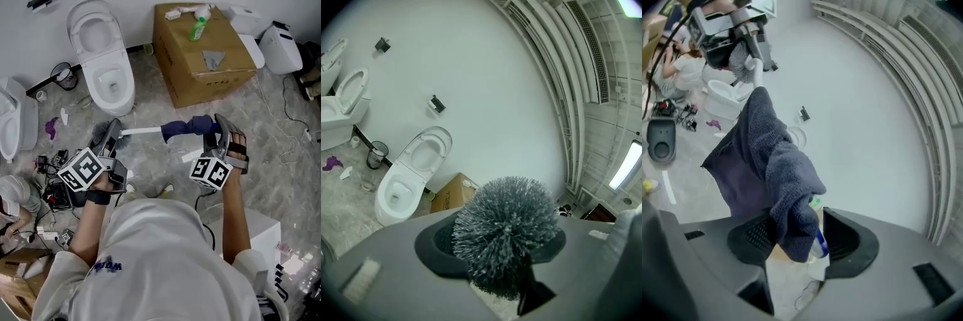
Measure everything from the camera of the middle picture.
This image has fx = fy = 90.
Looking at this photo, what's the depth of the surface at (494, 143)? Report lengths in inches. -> Estimated at 49.8 inches.
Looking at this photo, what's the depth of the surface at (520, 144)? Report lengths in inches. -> Estimated at 54.3 inches.
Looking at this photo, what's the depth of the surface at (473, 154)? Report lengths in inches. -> Estimated at 49.3 inches.
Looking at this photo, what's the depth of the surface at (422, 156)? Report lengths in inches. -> Estimated at 34.4 inches.
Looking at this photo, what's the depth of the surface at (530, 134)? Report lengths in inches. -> Estimated at 53.4 inches.
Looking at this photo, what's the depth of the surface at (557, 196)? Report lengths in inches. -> Estimated at 112.3 inches.
